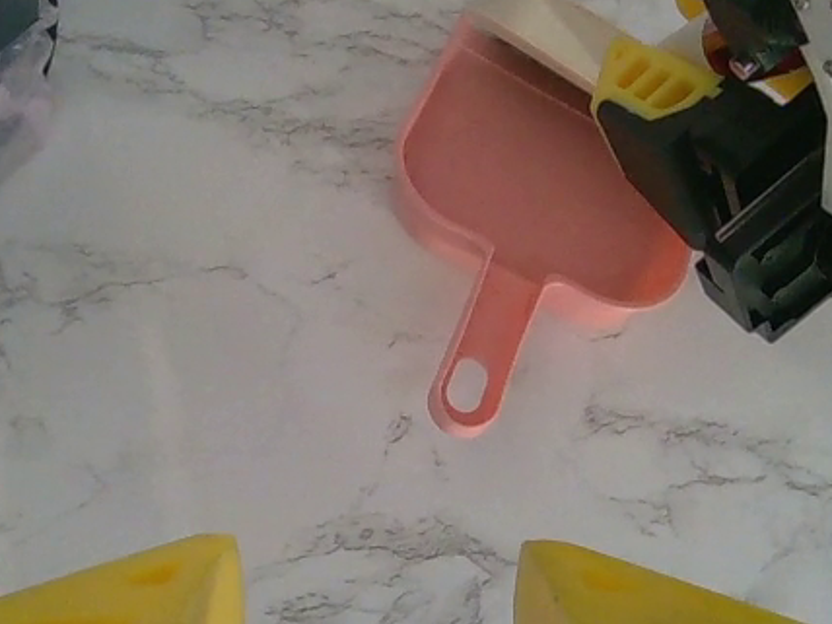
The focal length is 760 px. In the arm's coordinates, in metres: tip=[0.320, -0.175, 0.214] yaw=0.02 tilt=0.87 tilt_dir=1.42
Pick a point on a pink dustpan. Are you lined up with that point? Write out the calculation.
Pink dustpan: at (523, 189)
Going straight down, the gripper lands at: (275, 595)
Error right in the image ≈ 0.104 m
Error up in the image ≈ 0.182 m
Image right, in the arm's axes = (cos(yaw), sin(yaw)) = (cos(0.02), sin(0.02)) = (1.000, 0.020)
Image up, in the arm's axes = (-sin(yaw), cos(yaw)) = (-0.020, 1.000)
Move = error right · image right + error up · image up = 0.104 · (1.000, 0.020) + 0.182 · (-0.020, 1.000) = (0.100, 0.184) m
Goal = tip + move = (0.320, -0.175) + (0.100, 0.184) = (0.420, 0.009) m
Length of the move = √(0.100² + 0.184²) = 0.209 m
Lined up (within 0.02 m)? 0.209 ≥ 0.02, so no
